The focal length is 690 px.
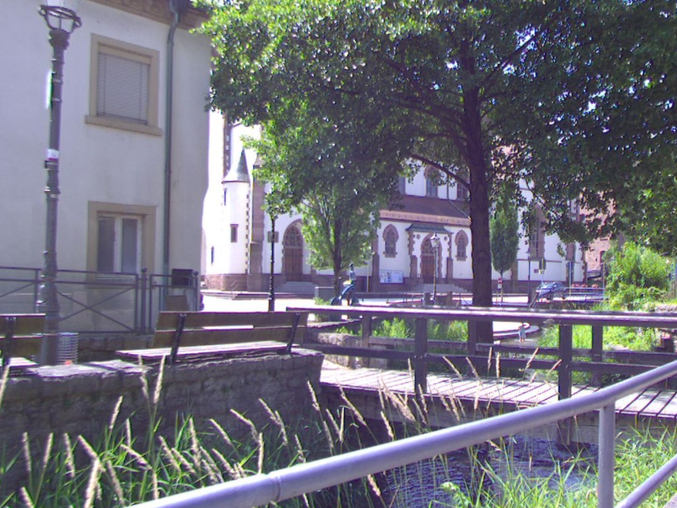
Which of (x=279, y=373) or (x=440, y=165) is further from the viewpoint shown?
(x=440, y=165)

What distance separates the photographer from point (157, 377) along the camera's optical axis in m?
6.09

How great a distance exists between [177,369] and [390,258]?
5651cm

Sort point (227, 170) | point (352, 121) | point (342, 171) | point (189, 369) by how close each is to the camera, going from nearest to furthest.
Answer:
point (189, 369), point (352, 121), point (342, 171), point (227, 170)

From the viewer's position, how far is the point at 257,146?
1783 centimetres

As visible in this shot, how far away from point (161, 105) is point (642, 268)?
16.2m

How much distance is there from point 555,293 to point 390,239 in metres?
15.5

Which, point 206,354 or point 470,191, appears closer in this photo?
point 206,354

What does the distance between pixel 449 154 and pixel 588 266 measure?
6234 cm

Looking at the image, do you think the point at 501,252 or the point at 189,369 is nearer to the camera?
the point at 189,369

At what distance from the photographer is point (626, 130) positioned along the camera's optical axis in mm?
15388

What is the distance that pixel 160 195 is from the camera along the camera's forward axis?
13.9 m

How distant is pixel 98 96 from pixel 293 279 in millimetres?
44119

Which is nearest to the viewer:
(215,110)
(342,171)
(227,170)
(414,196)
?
(342,171)

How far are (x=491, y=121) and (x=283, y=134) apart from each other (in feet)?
17.6

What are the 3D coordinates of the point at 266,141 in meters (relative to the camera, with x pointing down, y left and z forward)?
(-2.75, 1.80, 17.84)

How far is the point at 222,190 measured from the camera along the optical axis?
197ft

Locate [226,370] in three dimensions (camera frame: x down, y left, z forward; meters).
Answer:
(1.07, 1.05, 6.70)

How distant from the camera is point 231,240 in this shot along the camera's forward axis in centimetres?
5611

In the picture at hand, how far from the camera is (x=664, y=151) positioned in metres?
16.4

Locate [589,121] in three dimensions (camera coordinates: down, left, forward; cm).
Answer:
(-315, -618, 1637)

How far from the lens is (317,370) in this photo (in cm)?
877

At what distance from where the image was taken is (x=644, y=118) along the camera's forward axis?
1525cm
